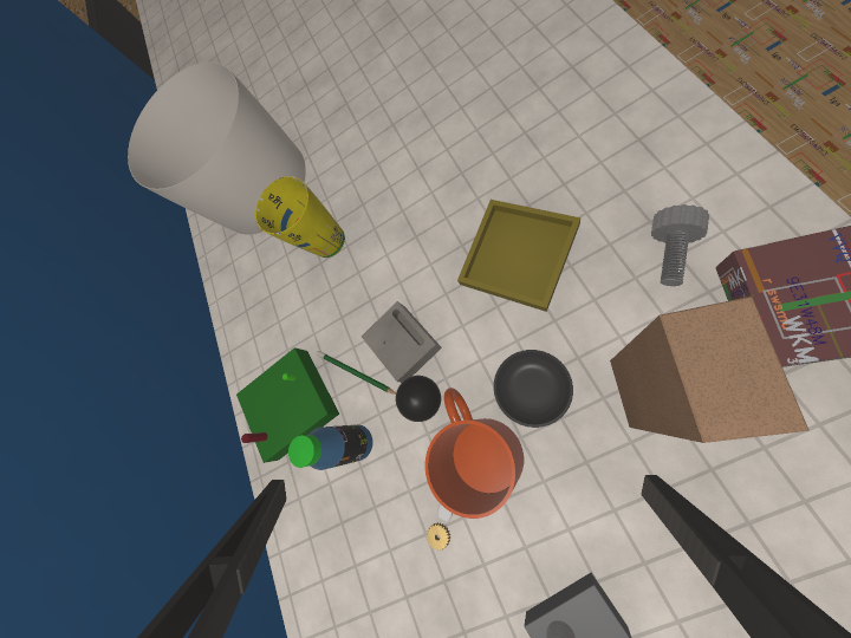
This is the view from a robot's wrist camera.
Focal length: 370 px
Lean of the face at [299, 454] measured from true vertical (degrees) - 90°
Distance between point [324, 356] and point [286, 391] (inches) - 2.6 inches
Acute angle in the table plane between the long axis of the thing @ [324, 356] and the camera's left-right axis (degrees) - 26°
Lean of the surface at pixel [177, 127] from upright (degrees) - 2°
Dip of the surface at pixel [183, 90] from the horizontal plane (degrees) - 89°
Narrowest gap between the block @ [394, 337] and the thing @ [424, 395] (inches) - 0.3 inches
